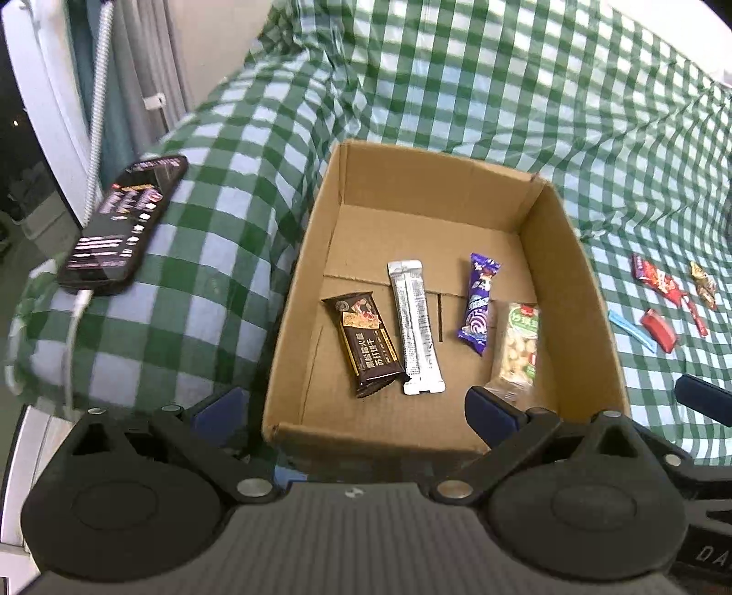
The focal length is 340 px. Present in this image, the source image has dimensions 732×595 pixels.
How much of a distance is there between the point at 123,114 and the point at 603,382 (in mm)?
925

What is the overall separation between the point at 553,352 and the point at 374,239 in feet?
0.837

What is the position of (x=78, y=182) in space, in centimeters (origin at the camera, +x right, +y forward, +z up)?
(-79.8, 68.1, 35.1)

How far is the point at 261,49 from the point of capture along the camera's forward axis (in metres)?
0.570

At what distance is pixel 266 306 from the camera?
0.310 metres

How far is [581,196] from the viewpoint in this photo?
0.524 meters

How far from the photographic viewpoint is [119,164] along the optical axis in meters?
0.598

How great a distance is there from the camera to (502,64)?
18.79 inches

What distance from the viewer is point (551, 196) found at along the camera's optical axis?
1.188 feet

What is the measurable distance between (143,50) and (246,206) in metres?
0.588

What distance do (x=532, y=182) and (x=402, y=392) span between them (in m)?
0.307

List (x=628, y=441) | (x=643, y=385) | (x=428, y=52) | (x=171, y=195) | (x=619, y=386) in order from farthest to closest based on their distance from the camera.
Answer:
1. (x=428, y=52)
2. (x=643, y=385)
3. (x=171, y=195)
4. (x=619, y=386)
5. (x=628, y=441)

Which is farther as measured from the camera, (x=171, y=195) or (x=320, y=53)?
(x=320, y=53)

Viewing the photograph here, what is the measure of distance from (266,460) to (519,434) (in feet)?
0.911

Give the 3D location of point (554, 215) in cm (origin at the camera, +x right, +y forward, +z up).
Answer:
(24.2, 35.7, 11.0)

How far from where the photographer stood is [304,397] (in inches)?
11.84

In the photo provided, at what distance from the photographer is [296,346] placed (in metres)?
0.265

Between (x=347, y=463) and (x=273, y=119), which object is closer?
(x=347, y=463)

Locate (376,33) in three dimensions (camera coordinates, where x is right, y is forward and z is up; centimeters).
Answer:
(3.6, 47.4, 49.6)

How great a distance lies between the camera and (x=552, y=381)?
32.1cm

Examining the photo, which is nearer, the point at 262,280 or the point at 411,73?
the point at 262,280

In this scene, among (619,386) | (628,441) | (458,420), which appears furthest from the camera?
(458,420)

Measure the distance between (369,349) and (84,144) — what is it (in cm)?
95.3
